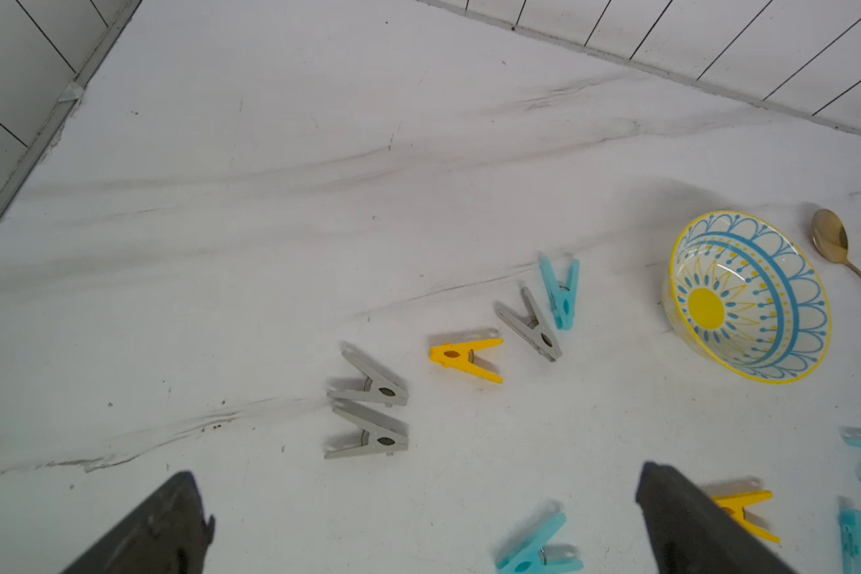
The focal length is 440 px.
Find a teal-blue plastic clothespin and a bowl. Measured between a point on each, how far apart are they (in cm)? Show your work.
Teal-blue plastic clothespin: pixel (558, 291), depth ≈ 35.4 cm
Bowl: pixel (743, 294), depth ≈ 36.6 cm
Difference across the image ≈ 15.6 cm
Depth difference = 36.6 - 35.4 = 1.2 cm
Distance = √(difference across the image² + depth difference²) = √(15.6² + 1.2²) = 15.6 cm
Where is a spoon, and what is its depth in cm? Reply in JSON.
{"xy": [827, 225], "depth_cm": 40.9}
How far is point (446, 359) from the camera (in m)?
0.322
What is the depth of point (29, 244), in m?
0.326
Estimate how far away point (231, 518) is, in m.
0.280
